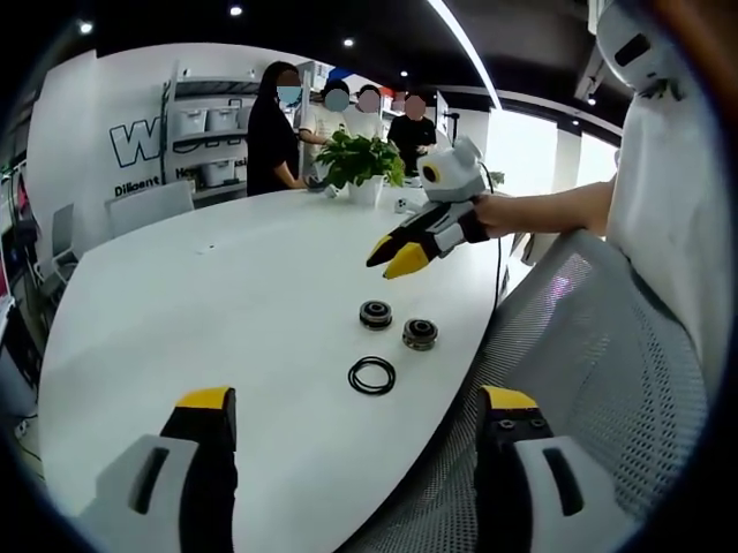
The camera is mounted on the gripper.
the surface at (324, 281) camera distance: 40.2 centimetres
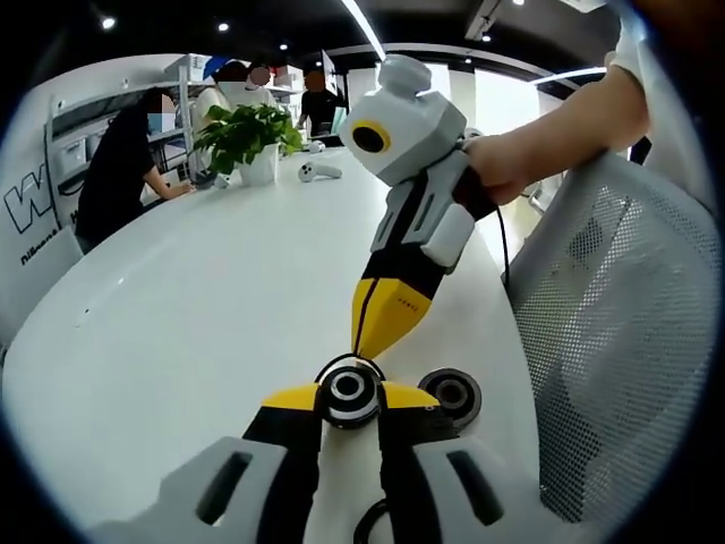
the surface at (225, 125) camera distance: 54.3 centimetres
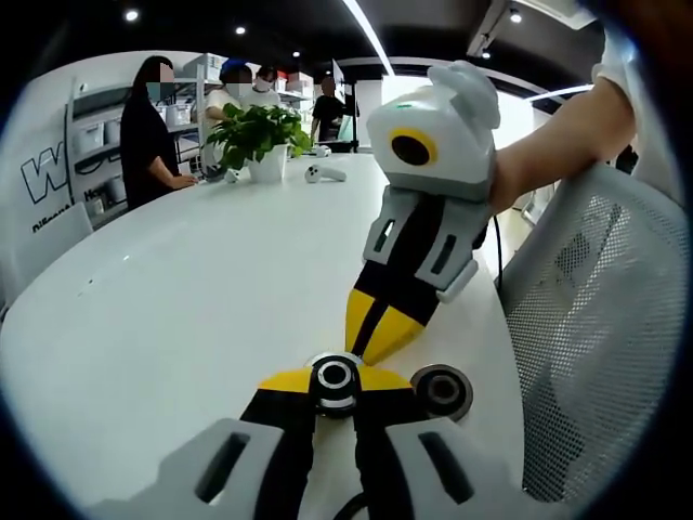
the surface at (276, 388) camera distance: 8.1 centimetres
